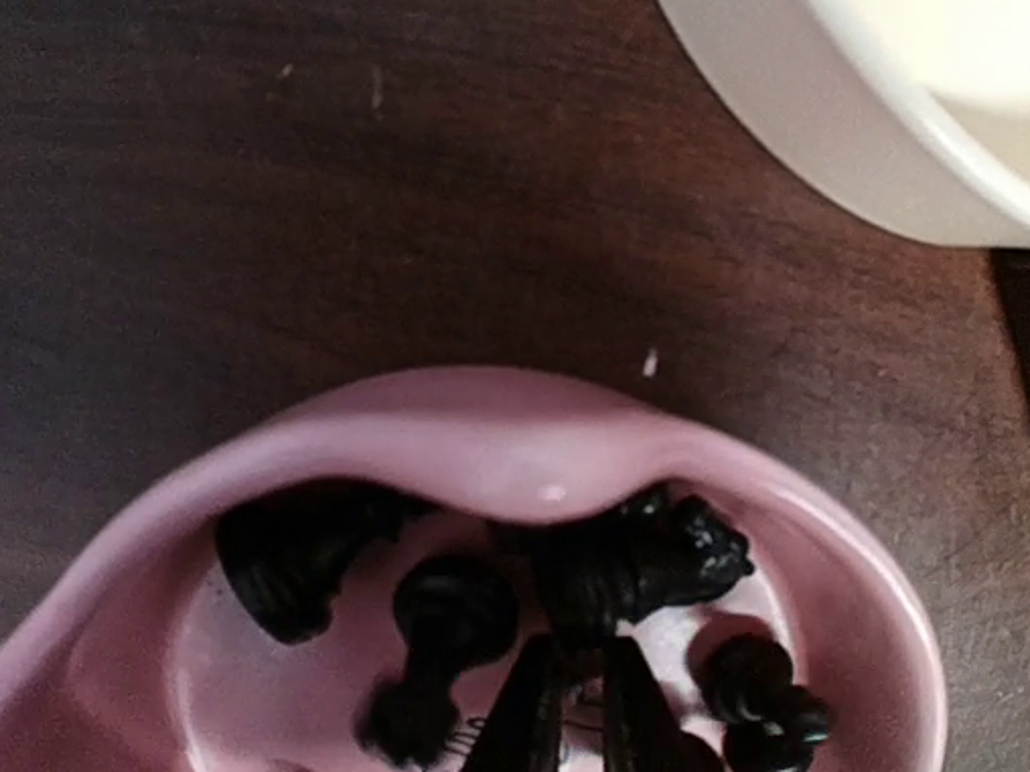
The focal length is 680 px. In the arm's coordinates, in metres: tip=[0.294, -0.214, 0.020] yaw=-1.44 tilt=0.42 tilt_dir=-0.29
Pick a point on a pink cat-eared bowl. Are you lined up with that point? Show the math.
Pink cat-eared bowl: at (136, 675)
Where the gripper would land: (584, 664)
Gap right in the picture ≈ -0.068 m
Gap up in the picture ≈ 0.000 m
Picture right, in the arm's axes = (cos(yaw), sin(yaw)) = (cos(-1.44), sin(-1.44)) = (0.130, -0.991)
Picture up, in the arm's axes = (-sin(yaw), cos(yaw)) = (0.991, 0.130)
Move = gap right × picture right + gap up × picture up = -0.068 × (0.130, -0.991) + 0.000 × (0.991, 0.130) = (-0.009, 0.067) m
Goal = tip + move = (0.294, -0.214) + (-0.009, 0.067) = (0.285, -0.147) m
Distance to move = √((-0.009)² + 0.067²) = 0.068 m
Lined up (within 0.02 m)? 0.068 ≥ 0.02, so no
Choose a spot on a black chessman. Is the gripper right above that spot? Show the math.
Black chessman: at (457, 606)
Where the gripper would land: (584, 664)
Gap right in the picture ≈ -0.019 m
Gap up in the picture ≈ 0.013 m
Picture right, in the arm's axes = (cos(yaw), sin(yaw)) = (cos(-1.44), sin(-1.44)) = (0.130, -0.991)
Picture up, in the arm's axes = (-sin(yaw), cos(yaw)) = (0.991, 0.130)
Move = gap right × picture right + gap up × picture up = -0.019 × (0.130, -0.991) + 0.013 × (0.991, 0.130) = (0.010, 0.021) m
Goal = tip + move = (0.294, -0.214) + (0.010, 0.021) = (0.304, -0.193) m
Distance to move = √(0.010² + 0.021²) = 0.023 m
Lined up (within 0.02 m)? 0.023 ≥ 0.02, so no
